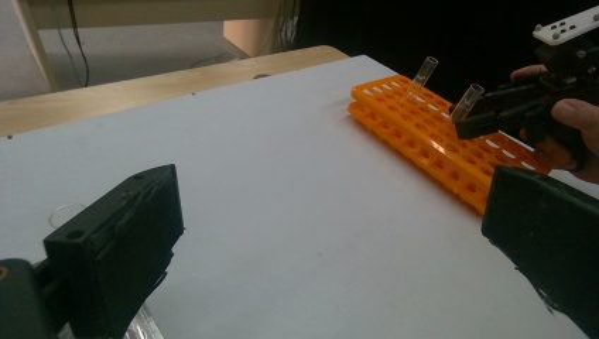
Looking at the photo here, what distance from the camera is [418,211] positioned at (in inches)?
13.30

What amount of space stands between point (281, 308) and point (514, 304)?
213 millimetres

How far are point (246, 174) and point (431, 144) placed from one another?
21.8cm

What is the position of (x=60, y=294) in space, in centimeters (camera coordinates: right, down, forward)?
(-4.3, 2.3, 5.5)

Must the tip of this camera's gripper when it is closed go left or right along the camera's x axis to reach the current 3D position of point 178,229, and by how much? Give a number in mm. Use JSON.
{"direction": "left", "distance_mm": 45}

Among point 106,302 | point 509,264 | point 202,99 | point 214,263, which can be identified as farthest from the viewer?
point 202,99

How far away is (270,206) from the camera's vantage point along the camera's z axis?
301mm

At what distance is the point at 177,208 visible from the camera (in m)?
0.086

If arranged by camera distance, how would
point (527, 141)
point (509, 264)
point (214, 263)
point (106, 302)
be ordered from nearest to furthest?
point (106, 302) → point (214, 263) → point (509, 264) → point (527, 141)

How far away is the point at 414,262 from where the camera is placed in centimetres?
28.7

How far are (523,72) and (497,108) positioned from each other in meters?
0.069

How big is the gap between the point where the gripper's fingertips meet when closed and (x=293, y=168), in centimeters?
23.7

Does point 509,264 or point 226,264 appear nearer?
point 226,264

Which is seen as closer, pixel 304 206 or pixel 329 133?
pixel 304 206

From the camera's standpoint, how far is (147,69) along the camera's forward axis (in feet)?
5.610

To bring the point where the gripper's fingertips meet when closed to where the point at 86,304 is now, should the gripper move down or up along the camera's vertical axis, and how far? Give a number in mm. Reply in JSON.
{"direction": "down", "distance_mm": 19}

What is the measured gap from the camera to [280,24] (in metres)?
1.779

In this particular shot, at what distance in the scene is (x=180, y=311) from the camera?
0.215 m

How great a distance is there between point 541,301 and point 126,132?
45.2cm

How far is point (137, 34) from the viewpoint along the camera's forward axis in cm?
200.1

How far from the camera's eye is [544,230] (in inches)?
2.82

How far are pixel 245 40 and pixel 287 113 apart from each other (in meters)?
1.818

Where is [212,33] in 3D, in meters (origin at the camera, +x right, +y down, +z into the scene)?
(-0.630, -1.001, 2.248)

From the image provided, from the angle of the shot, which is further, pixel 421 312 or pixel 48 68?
pixel 48 68

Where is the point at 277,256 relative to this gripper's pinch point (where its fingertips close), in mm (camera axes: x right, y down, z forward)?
(-28, 68, 150)

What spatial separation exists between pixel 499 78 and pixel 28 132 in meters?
1.176

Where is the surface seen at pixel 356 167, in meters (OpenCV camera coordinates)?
(0.071, -0.002, 0.373)
